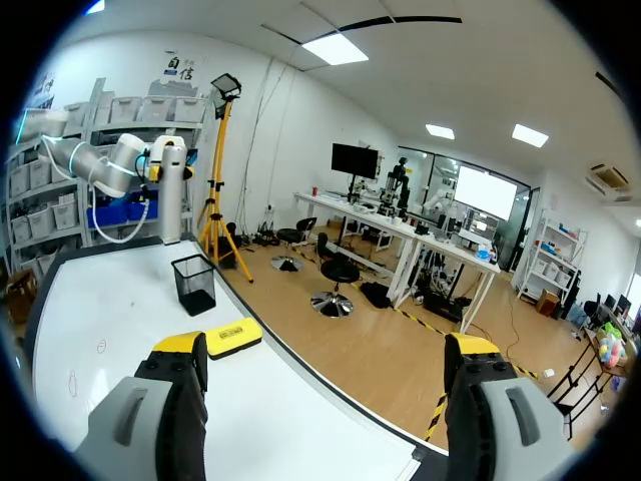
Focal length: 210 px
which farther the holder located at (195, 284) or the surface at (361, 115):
The surface at (361, 115)
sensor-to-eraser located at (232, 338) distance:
1 foot
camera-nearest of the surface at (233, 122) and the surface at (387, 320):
The surface at (387, 320)
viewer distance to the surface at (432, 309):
6 feet
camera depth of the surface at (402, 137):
17 feet
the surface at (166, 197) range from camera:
1 foot
